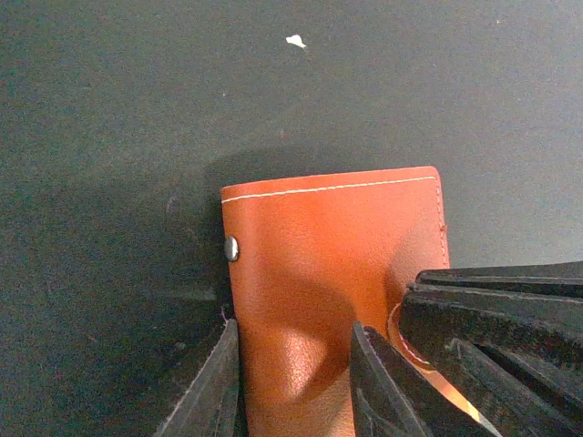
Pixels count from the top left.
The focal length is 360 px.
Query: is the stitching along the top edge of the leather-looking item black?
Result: no, it's a pale cream color
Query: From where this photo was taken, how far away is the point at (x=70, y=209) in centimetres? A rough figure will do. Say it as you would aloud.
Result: Eight centimetres.
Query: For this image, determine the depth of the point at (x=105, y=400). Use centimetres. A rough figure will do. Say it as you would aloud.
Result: Eight centimetres.
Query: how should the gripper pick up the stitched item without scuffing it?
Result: pinch it gently by the edges
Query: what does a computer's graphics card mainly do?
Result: renders images for the display
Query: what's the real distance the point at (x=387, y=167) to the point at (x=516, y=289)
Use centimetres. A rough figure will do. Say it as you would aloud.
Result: Six centimetres.
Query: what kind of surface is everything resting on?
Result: a dark, flat, matte surface
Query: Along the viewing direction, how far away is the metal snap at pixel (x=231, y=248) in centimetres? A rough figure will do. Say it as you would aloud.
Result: Nine centimetres.
